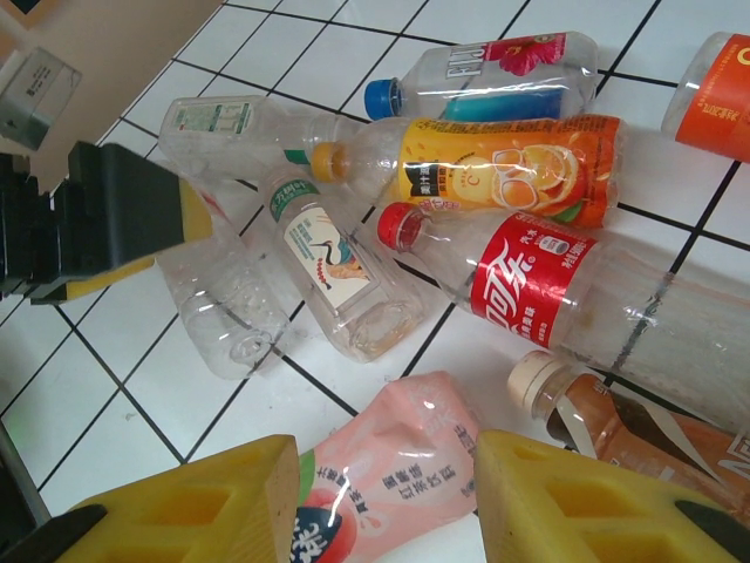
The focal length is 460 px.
forward gripper travel left to the pink bottle seen at (399, 422): 0.100 m.
forward reach from the fingertips to the brown bottle seen at (633, 434): 0.079 m.
